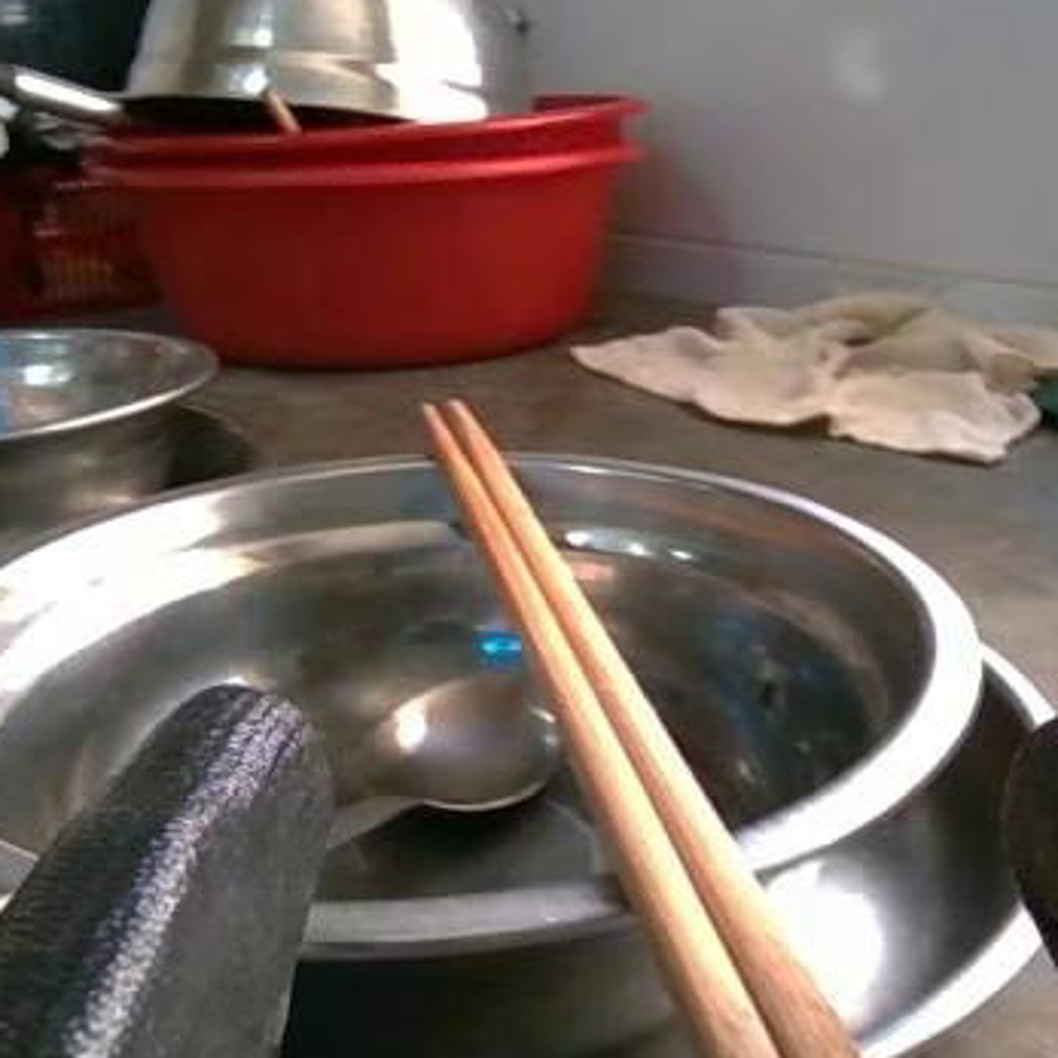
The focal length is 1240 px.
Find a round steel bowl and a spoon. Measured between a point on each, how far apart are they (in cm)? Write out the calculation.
Round steel bowl: at (321, 25), depth ≈ 55.1 cm
Spoon: at (464, 748), depth ≈ 23.6 cm
Offset in the image plane ≈ 30.8 cm
Depth offset = 55.1 - 23.6 = 31.5 cm
Straight-line distance = √(offset in the image plane² + depth offset²) = √(30.8² + 31.5²) = 44.1 cm
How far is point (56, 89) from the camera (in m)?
0.520
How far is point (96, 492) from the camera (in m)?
0.320
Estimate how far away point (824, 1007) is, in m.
0.102
